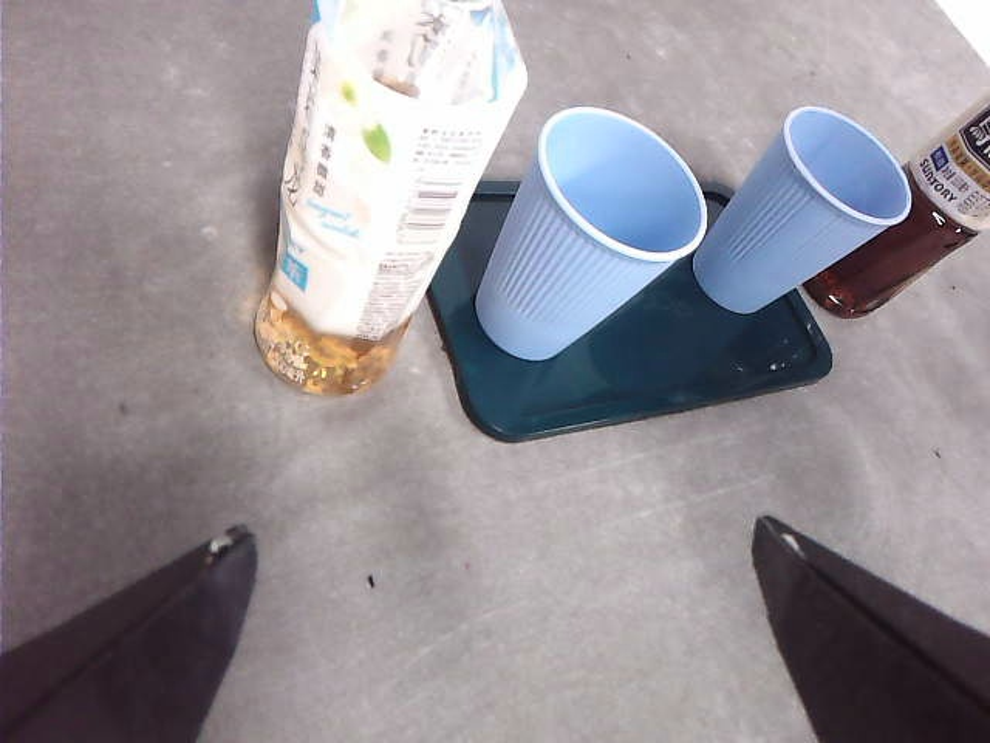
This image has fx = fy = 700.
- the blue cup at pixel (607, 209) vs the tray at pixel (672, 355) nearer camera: The blue cup.
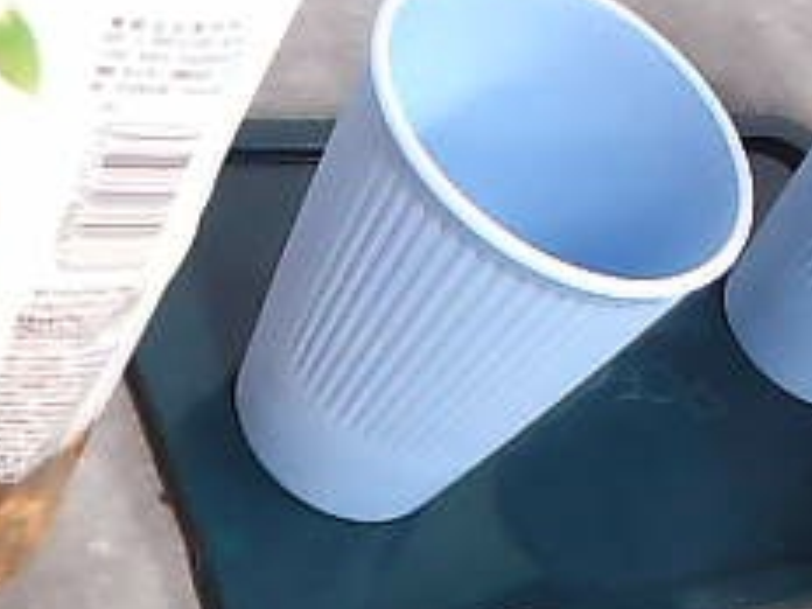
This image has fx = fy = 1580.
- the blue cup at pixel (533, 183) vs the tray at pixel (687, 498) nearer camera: The blue cup.
